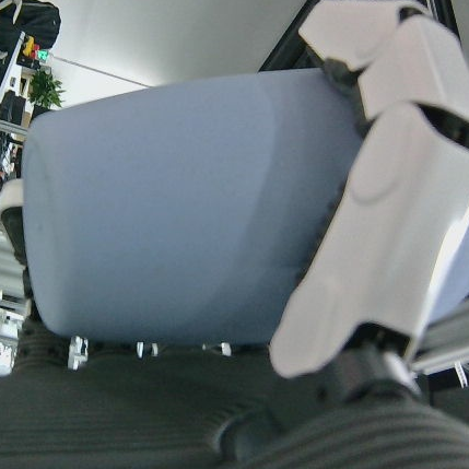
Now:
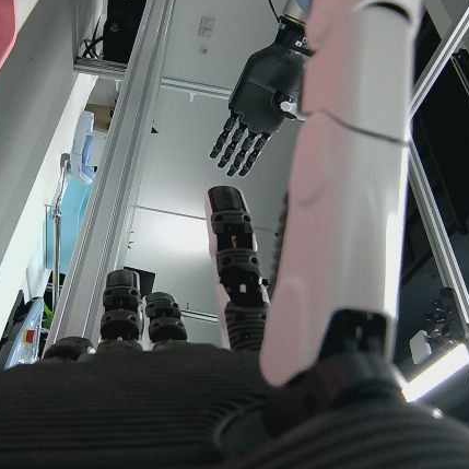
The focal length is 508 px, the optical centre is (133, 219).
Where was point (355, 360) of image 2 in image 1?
on the gripper
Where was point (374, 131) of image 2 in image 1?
moved
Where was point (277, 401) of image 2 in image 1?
on the gripper
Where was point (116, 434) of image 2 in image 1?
on the gripper
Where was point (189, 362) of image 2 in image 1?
on the gripper
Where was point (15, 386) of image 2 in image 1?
on the gripper
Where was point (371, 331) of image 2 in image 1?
on the gripper
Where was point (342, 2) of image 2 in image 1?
moved
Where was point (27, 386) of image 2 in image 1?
on the gripper
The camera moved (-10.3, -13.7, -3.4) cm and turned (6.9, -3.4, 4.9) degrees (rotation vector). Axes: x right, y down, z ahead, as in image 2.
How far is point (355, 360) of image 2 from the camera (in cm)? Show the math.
Same point in image 1: it moves with the camera, so can't triangulate
Depth ≈ 6.7 cm
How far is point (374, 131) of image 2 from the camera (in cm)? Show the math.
Same point in image 1: it moved, so can't triangulate
Depth ≈ 7.5 cm
